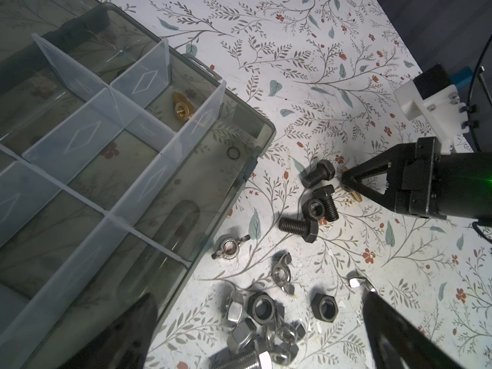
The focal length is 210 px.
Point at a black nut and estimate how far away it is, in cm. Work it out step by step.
Location: (324, 306)
Edge pixels: (311, 304), (337, 311)
Span in pixels = sqrt((337 - 311)^2 + (311 - 304)^2) = 27 px
Physical span: about 2.8 cm
Distance = focal length * physical span / span in pixels = 210 * 2.8 / 27 = 21.8 cm
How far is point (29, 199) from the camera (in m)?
0.15
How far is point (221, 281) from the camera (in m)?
0.20
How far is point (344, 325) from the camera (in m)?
0.23
